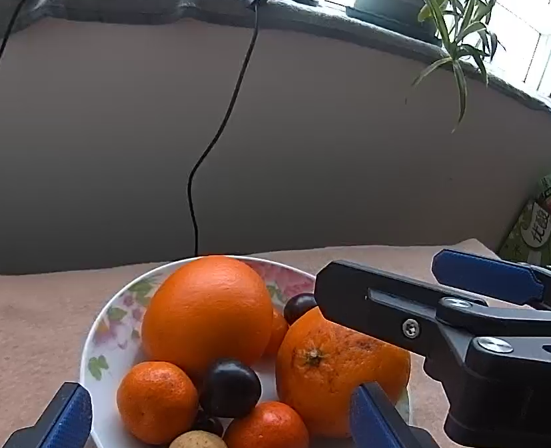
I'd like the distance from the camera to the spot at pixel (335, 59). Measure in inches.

The spot at pixel (335, 59) sits about 16.4in away.

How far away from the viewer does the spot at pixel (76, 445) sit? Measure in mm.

Its depth is about 88mm.

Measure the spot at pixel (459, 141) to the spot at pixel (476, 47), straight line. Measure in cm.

Estimated: 22.9cm.

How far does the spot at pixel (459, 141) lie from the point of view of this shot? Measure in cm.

Somewhere near 56.4cm.

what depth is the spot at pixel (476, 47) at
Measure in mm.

Roughly 353mm from the viewpoint.

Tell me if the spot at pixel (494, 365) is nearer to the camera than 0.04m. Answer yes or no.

No

